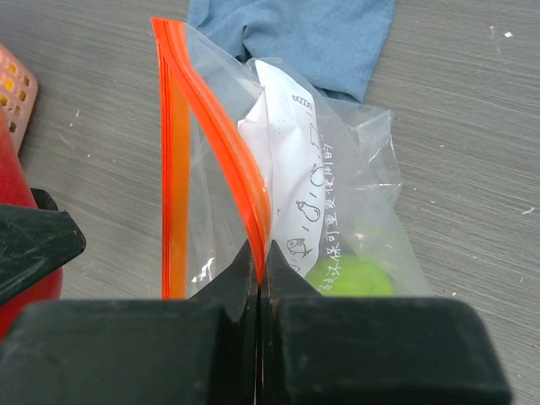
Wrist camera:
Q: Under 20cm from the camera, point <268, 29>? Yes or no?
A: No.
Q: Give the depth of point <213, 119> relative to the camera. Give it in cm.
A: 11.7cm.
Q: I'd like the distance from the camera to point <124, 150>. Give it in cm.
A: 40.2cm.
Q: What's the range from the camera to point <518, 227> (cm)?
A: 31.8cm.
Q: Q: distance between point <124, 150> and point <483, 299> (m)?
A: 0.417m.
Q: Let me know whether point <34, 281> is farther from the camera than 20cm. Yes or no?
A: No.
